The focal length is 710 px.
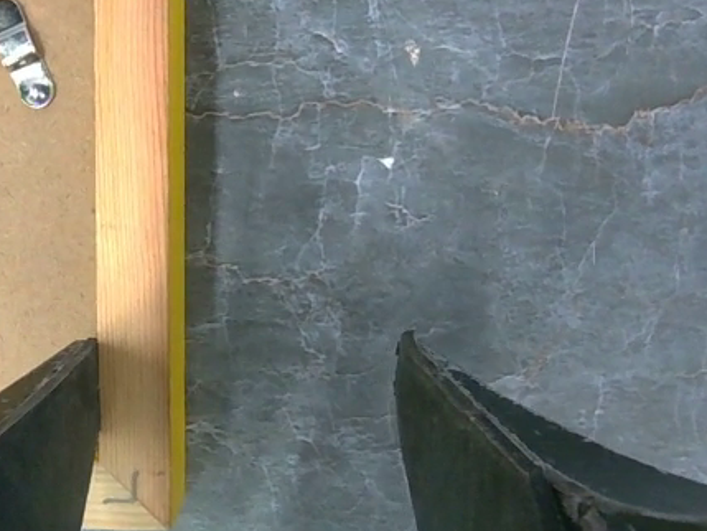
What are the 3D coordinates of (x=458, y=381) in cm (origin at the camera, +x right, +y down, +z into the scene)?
(1.6, 1.9, 11.7)

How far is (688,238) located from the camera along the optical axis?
16.8cm

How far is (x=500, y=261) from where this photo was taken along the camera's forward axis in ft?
0.538

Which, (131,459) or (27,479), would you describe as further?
(131,459)

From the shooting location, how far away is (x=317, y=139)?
0.158 meters

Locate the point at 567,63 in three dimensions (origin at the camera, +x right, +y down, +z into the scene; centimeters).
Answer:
(4.6, -4.4, 16.2)

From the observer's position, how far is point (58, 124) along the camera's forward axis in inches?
5.88

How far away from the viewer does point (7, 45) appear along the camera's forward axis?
14.5cm

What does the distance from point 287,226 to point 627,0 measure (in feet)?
0.287

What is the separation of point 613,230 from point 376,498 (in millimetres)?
80

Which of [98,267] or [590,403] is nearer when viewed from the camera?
[98,267]

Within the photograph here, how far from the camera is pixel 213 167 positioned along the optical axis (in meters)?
0.156

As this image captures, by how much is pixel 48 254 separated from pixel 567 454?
0.114 meters

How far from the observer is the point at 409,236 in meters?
0.162

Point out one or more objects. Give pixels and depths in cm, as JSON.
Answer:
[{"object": "small metal clips", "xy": [18, 50], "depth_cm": 14.6}]

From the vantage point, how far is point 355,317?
6.37 inches
